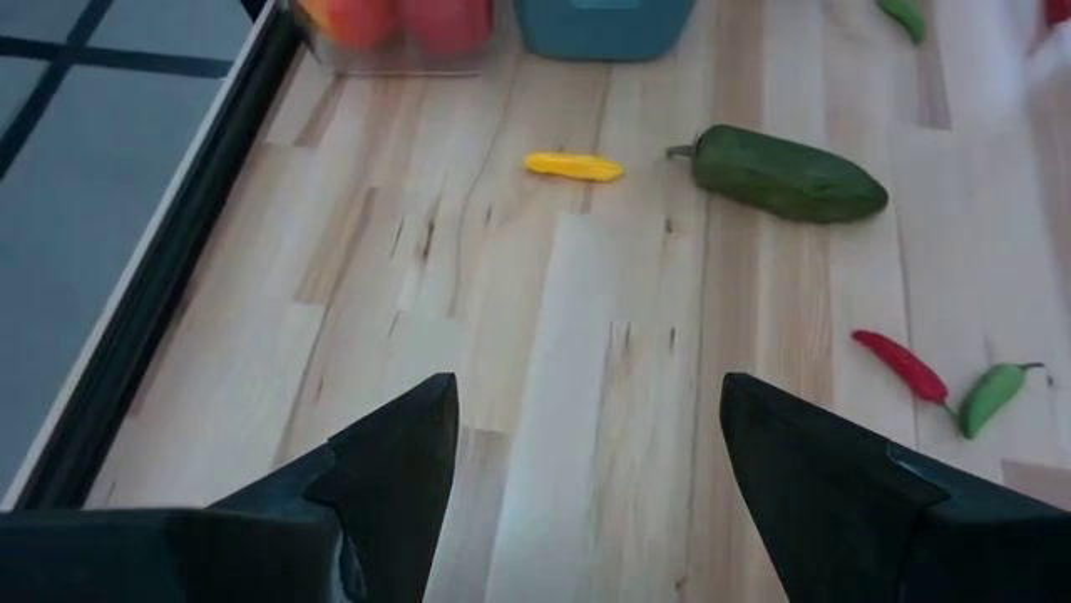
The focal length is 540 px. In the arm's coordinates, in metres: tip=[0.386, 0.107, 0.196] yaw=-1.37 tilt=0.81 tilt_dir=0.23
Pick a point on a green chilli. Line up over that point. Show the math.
Green chilli: at (1001, 382)
Going straight down, the gripper lands at: (572, 509)
Offset right in the image ~ 0.236 m
Offset up in the image ~ 0.063 m
Image right, in the arm's axes = (cos(yaw), sin(yaw)) = (cos(-1.37), sin(-1.37)) = (0.199, -0.980)
Image up, in the arm's axes = (-sin(yaw), cos(yaw)) = (0.980, 0.199)
Move = offset right * image right + offset up * image up = 0.236 * (0.199, -0.980) + 0.063 * (0.980, 0.199) = (0.109, -0.219) m
New position = tip + move = (0.386, 0.107) + (0.109, -0.219) = (0.495, -0.112) m
Length of the move = sqrt(0.109**2 + (-0.219)**2) = 0.245 m
Already lined up (within 0.02 m)? 0.245 >= 0.02, so no
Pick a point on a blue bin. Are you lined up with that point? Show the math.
Blue bin: at (578, 30)
Going straight down, the gripper lands at: (572, 509)
Offset right in the image ~ 0.010 m
Offset up in the image ~ 0.309 m
Image right, in the arm's axes = (cos(yaw), sin(yaw)) = (cos(-1.37), sin(-1.37)) = (0.199, -0.980)
Image up, in the arm's axes = (-sin(yaw), cos(yaw)) = (0.980, 0.199)
Move = offset right * image right + offset up * image up = 0.010 * (0.199, -0.980) + 0.309 * (0.980, 0.199) = (0.305, 0.052) m
New position = tip + move = (0.386, 0.107) + (0.305, 0.052) = (0.691, 0.159) m
Length of the move = sqrt(0.305**2 + 0.052**2) = 0.309 m
Lined up (within 0.02 m)? 0.309 >= 0.02, so no
